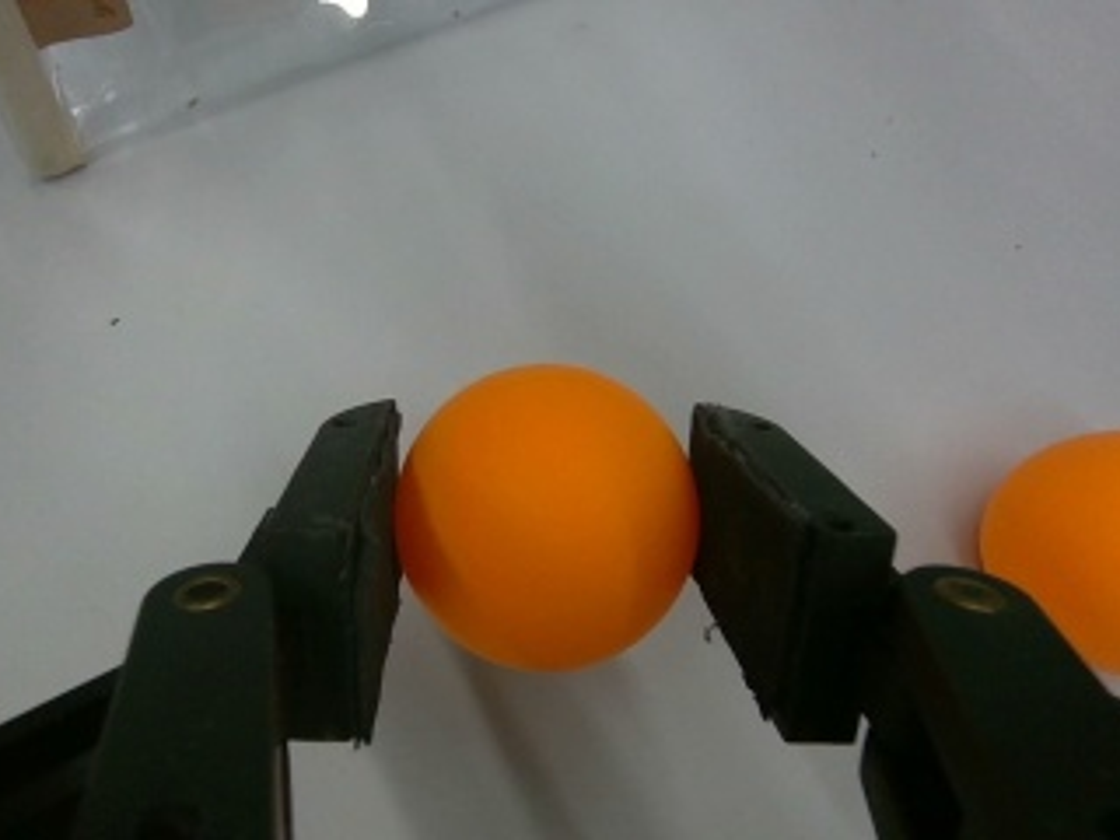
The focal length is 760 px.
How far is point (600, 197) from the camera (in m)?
0.163
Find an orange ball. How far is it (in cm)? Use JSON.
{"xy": [547, 516], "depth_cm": 7.3}
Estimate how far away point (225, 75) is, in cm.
16.9
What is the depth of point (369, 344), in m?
0.148
